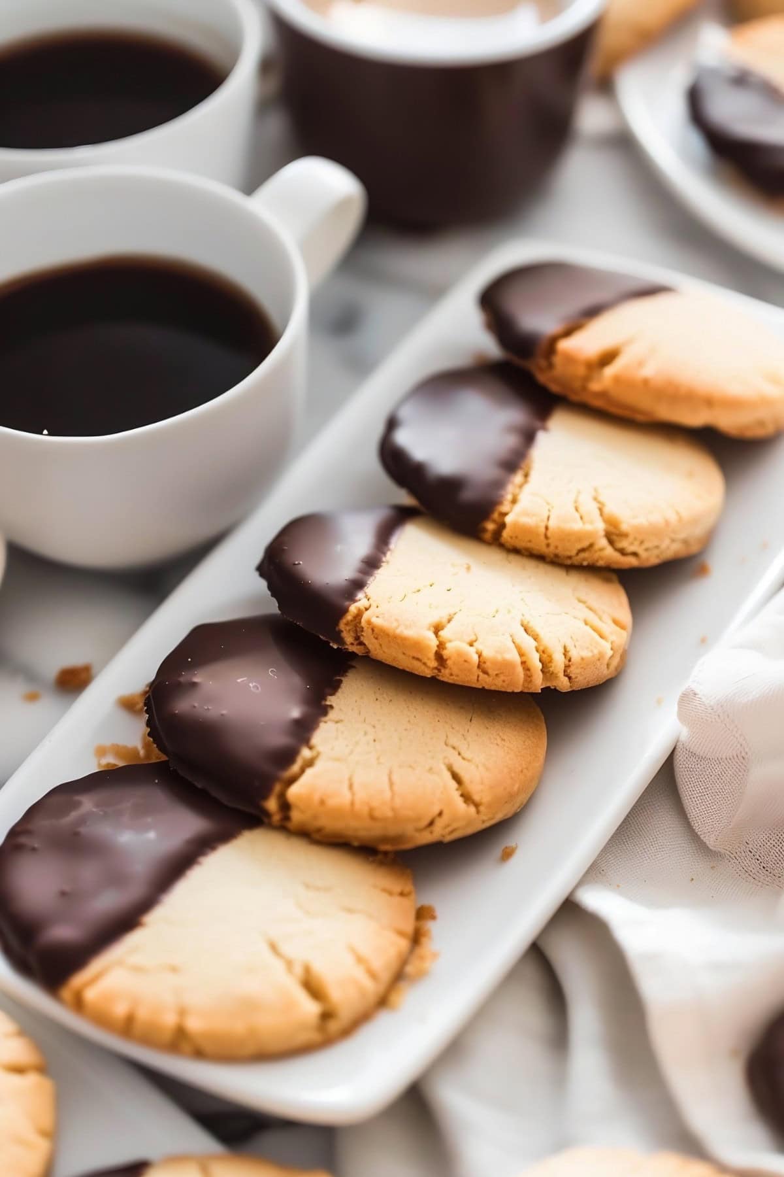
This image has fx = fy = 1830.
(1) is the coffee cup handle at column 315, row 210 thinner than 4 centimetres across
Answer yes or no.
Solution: Yes.
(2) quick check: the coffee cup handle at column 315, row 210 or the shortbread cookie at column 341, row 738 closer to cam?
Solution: The shortbread cookie.
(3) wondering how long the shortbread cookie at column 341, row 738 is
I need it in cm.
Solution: About 6.4 centimetres.
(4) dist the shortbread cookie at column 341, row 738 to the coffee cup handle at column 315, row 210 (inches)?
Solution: About 4.6 inches.
